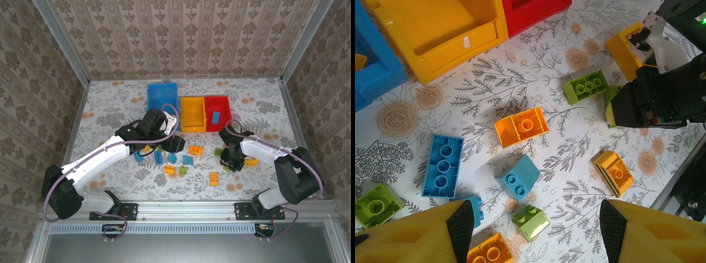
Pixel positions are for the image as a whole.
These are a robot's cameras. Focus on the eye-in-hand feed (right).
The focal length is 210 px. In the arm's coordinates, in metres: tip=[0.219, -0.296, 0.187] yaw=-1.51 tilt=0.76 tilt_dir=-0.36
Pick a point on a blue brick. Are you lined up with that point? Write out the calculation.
Blue brick: at (518, 178)
Where the gripper would land if it went straight down: (483, 193)
Offset right in the picture: about 0.031 m
Offset up in the picture: about 0.016 m
Picture right, in the arm's axes = (cos(yaw), sin(yaw)) = (cos(-1.51), sin(-1.51)) = (0.061, -0.998)
Picture up, in the arm's axes = (-sin(yaw), cos(yaw)) = (0.998, 0.061)
Move = offset right * picture right + offset up * picture up = 0.031 * (0.061, -0.998) + 0.016 * (0.998, 0.061) = (0.018, -0.030) m
Goal = tip + move = (0.219, -0.296) + (0.018, -0.030) = (0.237, -0.326) m
Distance to move = sqrt(0.018^2 + (-0.030)^2) = 0.035 m
Lined up (within 0.02 m)? 0.035 >= 0.02, so no
